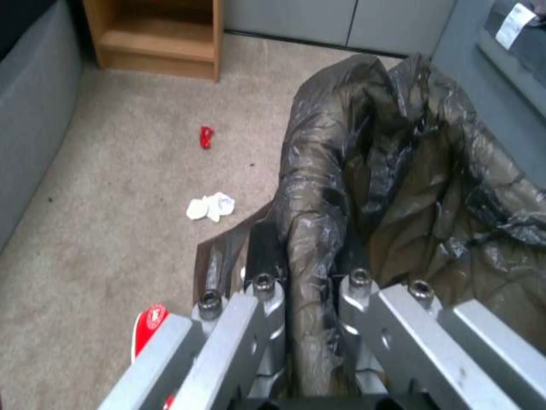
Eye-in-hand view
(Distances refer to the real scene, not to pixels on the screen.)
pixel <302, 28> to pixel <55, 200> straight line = 43.0 inches
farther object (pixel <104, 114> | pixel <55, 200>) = pixel <104, 114>
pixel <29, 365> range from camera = 19.4 inches
